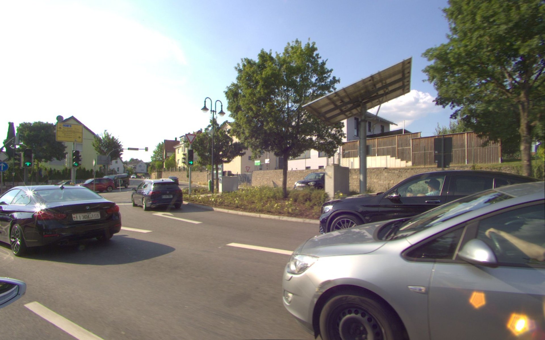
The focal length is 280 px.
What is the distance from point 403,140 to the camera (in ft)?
87.0

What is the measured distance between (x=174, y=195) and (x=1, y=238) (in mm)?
6623

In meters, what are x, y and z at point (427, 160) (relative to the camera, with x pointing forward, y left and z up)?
(24.20, -13.40, 1.24)

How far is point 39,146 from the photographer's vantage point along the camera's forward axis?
3781 centimetres

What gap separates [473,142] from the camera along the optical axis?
2177cm

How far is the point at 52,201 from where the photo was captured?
19.1 ft

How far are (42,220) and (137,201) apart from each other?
968 cm

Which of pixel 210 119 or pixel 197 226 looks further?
pixel 210 119

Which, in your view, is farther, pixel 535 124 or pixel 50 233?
pixel 535 124

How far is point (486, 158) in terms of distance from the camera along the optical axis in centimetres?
2112

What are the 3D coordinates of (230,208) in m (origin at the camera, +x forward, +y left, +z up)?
(12.59, 1.89, -1.44)

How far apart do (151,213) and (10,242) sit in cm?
574

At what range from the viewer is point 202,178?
53.5 meters

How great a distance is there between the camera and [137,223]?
31.4 feet

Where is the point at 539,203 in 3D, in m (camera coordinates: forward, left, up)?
(1.77, -1.70, -0.17)

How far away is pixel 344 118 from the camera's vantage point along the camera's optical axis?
13.8 metres

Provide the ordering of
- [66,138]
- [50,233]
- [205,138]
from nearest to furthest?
[50,233], [66,138], [205,138]

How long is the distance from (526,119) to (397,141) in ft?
63.7

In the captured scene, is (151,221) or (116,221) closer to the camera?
(116,221)

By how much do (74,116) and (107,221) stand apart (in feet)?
205

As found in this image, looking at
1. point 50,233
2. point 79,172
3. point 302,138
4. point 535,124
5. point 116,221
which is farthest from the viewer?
point 79,172

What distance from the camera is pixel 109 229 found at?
19.6 feet

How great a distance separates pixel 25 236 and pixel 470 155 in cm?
2626
